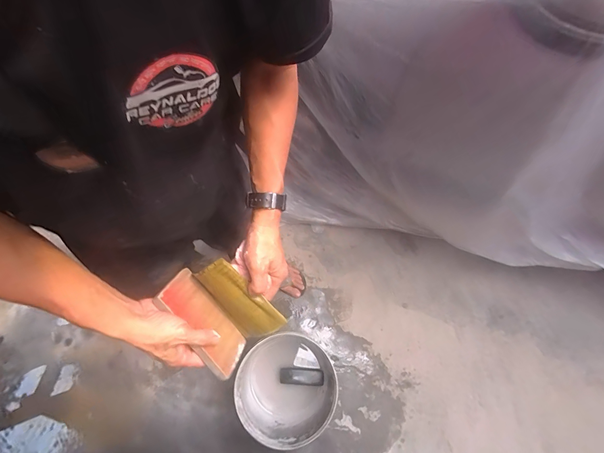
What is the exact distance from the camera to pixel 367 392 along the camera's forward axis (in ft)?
3.847

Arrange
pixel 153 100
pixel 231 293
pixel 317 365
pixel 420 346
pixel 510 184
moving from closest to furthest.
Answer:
pixel 153 100, pixel 231 293, pixel 510 184, pixel 317 365, pixel 420 346

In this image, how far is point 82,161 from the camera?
25.1 cm

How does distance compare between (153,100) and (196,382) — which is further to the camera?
(196,382)

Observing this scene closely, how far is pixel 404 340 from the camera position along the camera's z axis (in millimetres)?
1233

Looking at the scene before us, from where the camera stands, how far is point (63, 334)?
1.192 m

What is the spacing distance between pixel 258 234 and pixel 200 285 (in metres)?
0.146

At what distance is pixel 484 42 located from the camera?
0.485 m

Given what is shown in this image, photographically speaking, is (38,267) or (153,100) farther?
(38,267)

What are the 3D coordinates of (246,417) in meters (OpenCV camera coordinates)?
(-0.154, 0.526, 0.863)

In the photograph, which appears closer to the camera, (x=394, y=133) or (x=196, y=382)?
(x=394, y=133)

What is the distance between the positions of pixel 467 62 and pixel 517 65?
0.287 feet

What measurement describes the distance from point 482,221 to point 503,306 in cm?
67.9

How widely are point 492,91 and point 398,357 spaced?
3.281ft

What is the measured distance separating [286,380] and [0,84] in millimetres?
1105

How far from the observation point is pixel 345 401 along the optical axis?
1168mm

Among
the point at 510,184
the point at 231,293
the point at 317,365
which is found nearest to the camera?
the point at 231,293

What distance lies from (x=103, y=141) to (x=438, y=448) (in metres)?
1.367

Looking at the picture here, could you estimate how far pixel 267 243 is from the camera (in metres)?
0.441

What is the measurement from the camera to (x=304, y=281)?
1296mm

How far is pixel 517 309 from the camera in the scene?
4.157 feet

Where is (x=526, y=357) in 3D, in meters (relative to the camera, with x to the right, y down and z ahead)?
(0.866, 0.504, 1.208)

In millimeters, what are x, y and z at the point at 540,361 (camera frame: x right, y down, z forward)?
(915, 520, 1204)
